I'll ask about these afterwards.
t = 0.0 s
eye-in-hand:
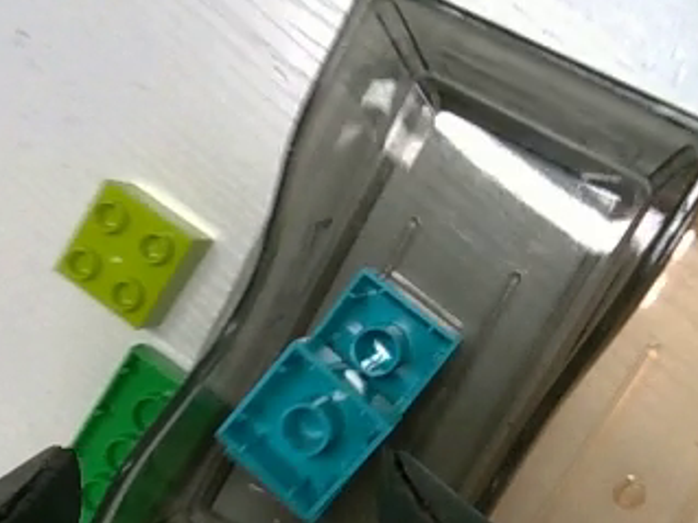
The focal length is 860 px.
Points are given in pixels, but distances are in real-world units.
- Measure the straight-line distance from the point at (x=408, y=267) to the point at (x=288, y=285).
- 3.7 cm
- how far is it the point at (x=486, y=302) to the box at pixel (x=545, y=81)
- 7.3 cm
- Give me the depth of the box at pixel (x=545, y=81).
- 19.3 cm
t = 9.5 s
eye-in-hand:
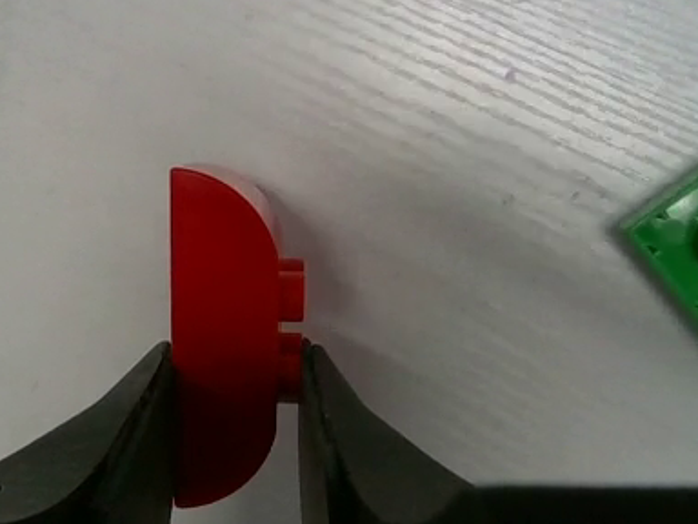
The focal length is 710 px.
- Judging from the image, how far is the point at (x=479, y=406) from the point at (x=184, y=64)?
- 10.8 cm
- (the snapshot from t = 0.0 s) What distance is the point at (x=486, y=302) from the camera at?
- 24.7 cm
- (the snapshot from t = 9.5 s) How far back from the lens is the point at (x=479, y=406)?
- 17.1 cm
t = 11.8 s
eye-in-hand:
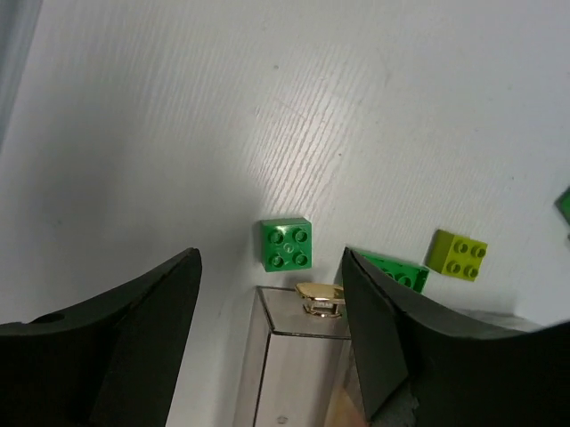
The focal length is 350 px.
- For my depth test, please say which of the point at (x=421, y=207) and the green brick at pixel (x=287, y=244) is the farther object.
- the point at (x=421, y=207)
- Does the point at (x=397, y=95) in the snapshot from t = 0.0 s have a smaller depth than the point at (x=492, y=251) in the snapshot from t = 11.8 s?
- yes
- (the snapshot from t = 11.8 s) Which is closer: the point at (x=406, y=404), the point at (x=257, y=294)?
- the point at (x=406, y=404)
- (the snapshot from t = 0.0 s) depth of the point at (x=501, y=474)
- 20.1 cm
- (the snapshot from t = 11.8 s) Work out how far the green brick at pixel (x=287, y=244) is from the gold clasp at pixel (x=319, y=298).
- 4.1 cm
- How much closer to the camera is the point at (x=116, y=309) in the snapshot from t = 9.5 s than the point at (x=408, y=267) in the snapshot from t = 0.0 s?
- 6.9 cm
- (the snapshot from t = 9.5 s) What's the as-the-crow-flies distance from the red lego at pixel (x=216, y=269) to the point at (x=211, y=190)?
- 1.4 cm
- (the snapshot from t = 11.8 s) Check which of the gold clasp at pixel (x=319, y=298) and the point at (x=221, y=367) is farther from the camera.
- the point at (x=221, y=367)
